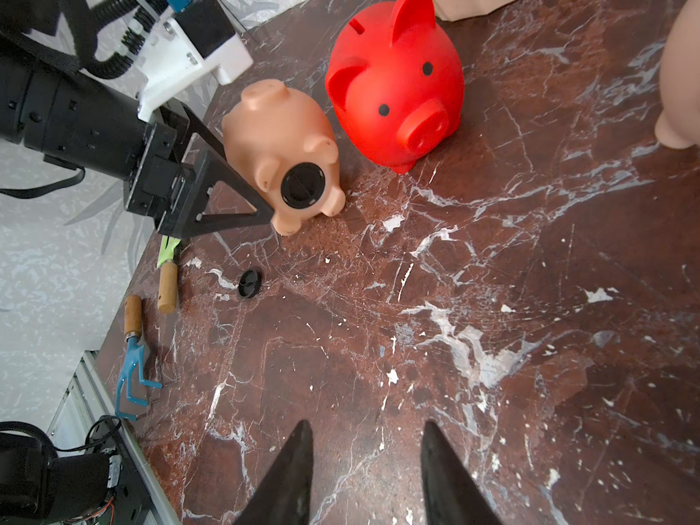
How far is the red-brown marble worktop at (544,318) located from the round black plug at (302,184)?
22 cm
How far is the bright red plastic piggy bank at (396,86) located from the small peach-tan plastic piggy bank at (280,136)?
11 cm
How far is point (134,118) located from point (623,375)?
34 cm
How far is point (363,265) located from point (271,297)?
12 cm
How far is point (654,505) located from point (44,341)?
84 cm
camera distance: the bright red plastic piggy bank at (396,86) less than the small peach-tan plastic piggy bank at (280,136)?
yes
